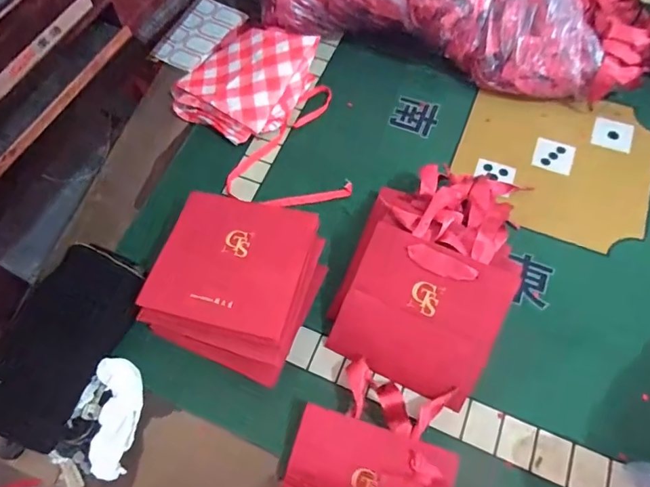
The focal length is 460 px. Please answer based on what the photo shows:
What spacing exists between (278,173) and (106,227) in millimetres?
221

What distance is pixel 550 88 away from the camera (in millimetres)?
577

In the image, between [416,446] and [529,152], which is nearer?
[416,446]

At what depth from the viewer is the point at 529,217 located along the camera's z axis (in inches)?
20.93

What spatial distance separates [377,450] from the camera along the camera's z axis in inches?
16.14

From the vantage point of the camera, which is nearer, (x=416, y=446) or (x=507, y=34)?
(x=416, y=446)

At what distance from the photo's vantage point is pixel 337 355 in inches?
18.24

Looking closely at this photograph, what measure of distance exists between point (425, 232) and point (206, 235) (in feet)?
0.702

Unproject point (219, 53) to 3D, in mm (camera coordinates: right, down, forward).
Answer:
(-142, -254, 600)

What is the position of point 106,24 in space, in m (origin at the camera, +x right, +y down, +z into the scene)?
(-0.233, -0.233, 0.467)

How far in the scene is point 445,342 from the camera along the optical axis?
0.438 m

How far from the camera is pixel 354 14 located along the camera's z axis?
578 mm

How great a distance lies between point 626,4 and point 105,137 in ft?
2.259

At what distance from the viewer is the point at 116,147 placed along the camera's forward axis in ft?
1.905

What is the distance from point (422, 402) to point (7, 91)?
46.1 centimetres

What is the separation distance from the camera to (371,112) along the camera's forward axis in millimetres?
603

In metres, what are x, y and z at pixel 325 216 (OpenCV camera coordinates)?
(0.000, -0.030, 0.515)

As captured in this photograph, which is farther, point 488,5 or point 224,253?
point 488,5

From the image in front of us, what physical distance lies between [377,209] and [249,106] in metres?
0.204

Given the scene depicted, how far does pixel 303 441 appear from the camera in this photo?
0.413 metres

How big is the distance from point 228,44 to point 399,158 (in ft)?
0.906
